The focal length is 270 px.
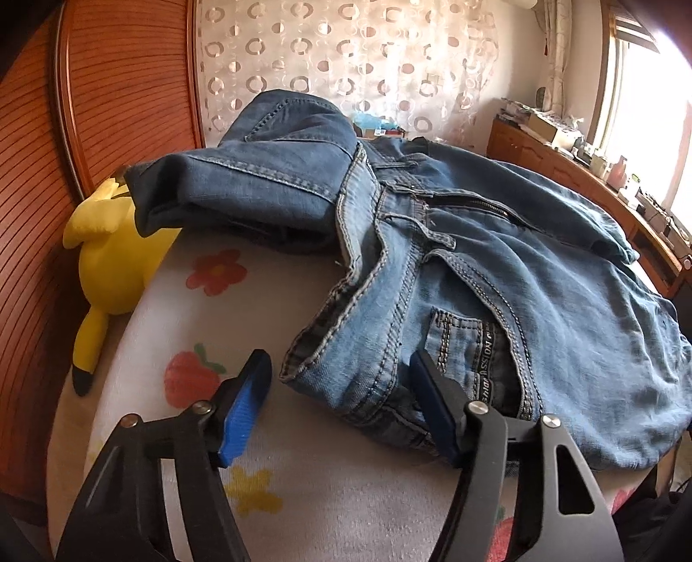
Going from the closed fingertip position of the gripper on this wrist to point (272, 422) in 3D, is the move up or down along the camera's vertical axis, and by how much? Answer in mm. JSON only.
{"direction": "down", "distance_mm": 21}

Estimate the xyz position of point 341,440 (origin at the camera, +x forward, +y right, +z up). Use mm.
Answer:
(98, 1, -62)

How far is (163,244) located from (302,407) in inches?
13.04

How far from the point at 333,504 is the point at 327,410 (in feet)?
0.14

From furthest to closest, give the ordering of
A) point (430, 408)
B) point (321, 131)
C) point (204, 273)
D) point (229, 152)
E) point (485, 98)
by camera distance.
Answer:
point (485, 98), point (321, 131), point (204, 273), point (229, 152), point (430, 408)

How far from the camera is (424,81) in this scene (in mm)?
1391

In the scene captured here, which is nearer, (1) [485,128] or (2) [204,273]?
(2) [204,273]

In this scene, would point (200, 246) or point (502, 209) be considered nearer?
point (200, 246)

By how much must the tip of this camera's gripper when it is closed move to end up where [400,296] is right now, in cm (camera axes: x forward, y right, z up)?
(0.0, 3.1, 3.2)

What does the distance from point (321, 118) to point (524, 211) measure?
23.5 centimetres

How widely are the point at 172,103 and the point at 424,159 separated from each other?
926 mm

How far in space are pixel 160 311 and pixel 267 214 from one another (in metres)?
0.09

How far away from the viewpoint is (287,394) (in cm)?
11.0

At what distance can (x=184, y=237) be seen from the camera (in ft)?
0.58

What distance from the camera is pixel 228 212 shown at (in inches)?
5.08

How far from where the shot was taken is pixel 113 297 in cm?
29.9

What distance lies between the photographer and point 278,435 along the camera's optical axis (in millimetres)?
97

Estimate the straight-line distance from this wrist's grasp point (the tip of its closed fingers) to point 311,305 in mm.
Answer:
33

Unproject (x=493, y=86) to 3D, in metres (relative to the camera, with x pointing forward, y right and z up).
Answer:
(1.326, 1.185, 1.571)

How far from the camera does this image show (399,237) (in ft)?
0.54

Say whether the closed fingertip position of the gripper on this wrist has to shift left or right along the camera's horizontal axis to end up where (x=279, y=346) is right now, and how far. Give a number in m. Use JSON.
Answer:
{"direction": "left", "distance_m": 0.028}

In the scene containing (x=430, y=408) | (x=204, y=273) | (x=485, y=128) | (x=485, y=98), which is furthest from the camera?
(x=485, y=128)

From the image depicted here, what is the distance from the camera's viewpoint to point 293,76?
135.8 cm

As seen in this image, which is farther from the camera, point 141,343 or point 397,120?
point 397,120

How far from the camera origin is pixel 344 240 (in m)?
0.13

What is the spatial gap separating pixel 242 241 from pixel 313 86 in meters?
1.86

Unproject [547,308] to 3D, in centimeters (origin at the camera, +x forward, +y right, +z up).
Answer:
(13.5, 13.6, -1.2)
